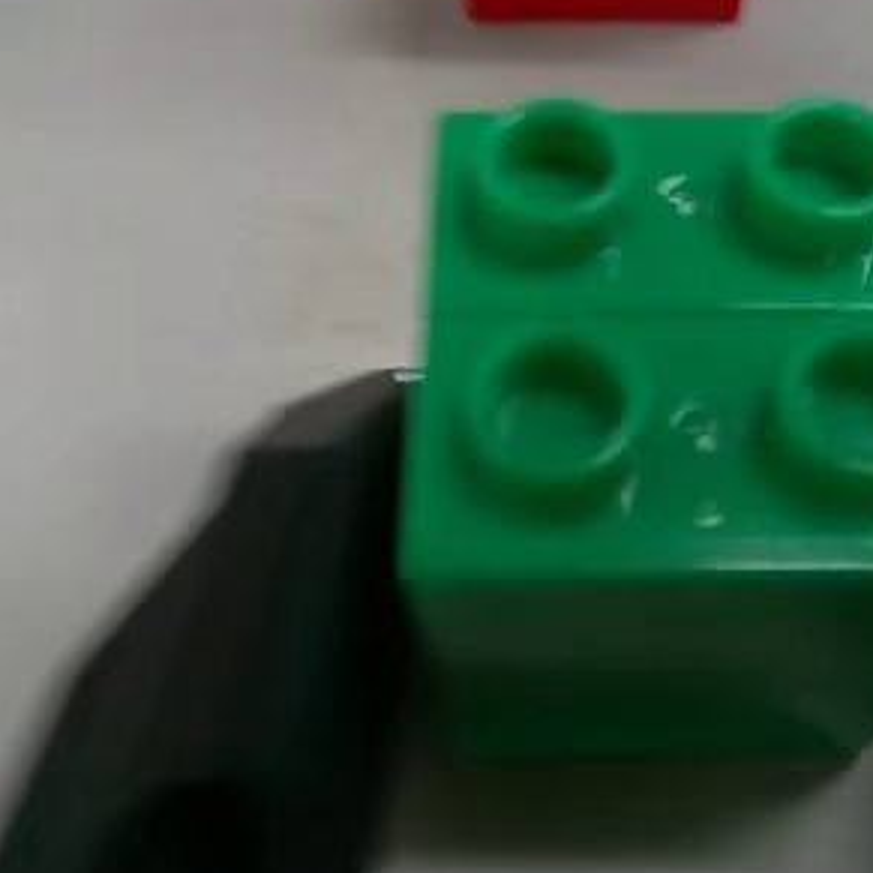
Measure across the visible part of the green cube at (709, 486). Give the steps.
Real size ≈ 4.7 cm
Opposite edges: (709, 115), (709, 754)
Apparent size = 754 - 115 = 639 px
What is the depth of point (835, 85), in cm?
13.2
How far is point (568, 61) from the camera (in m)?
0.133
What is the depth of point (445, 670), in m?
0.078
